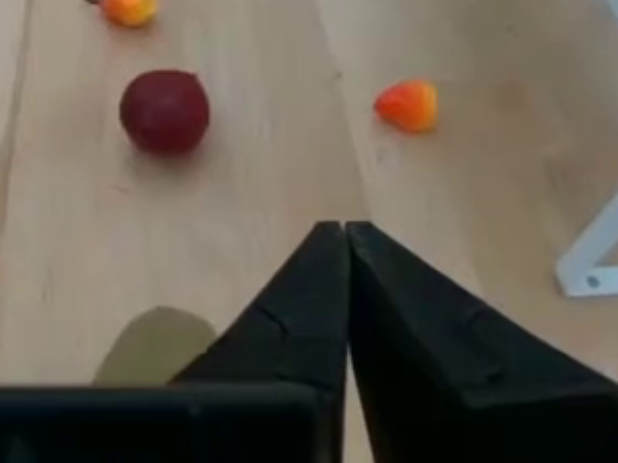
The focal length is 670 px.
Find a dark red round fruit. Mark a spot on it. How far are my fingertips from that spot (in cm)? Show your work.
Where the fingertips would meet: pixel (340, 247), depth ≈ 10.9 cm
Dark red round fruit: pixel (164, 100), depth ≈ 34.0 cm
Ahead = object depth - fingertip depth = 34.0 - 10.9 = 23.1 cm
Right of the fingertips ≈ -6.7 cm
Down from the fingertips ≈ -3.6 cm
Straight-line distance = √(ahead² + right² + down²) = √(23.1² + (-6.7)² + (-3.6)²) = 24.3 cm
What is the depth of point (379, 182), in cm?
36.9
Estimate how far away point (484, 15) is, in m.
0.477
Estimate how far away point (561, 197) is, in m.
0.377
